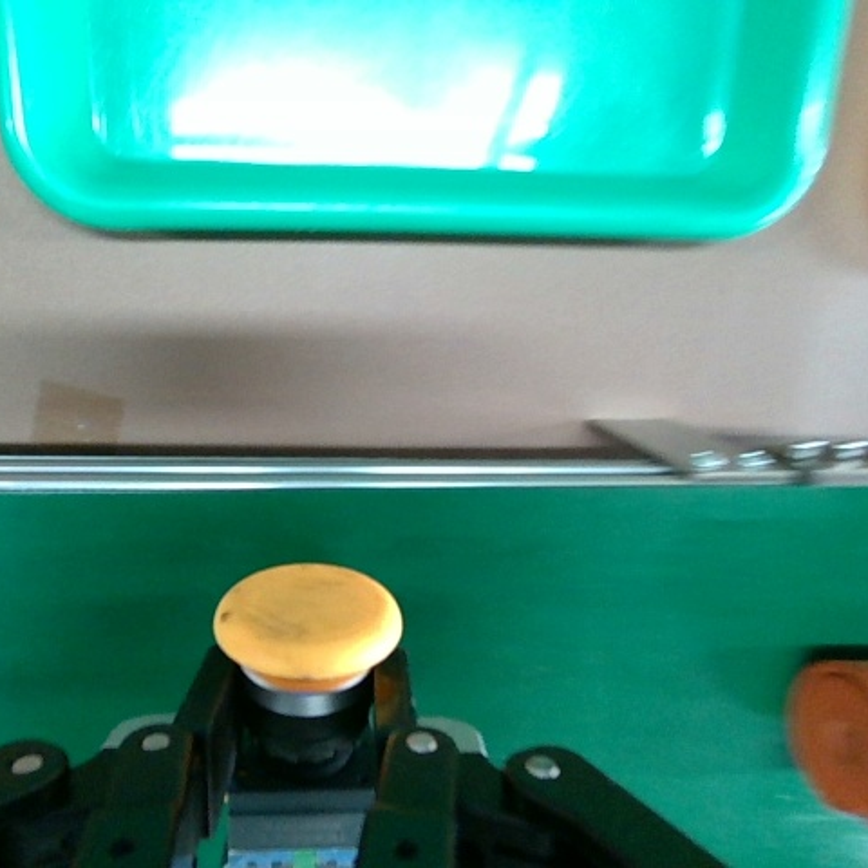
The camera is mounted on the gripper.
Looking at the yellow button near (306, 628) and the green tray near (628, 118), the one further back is the green tray.
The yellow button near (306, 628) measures 3.7 centimetres across.
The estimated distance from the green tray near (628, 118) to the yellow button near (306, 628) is 20.4 centimetres.
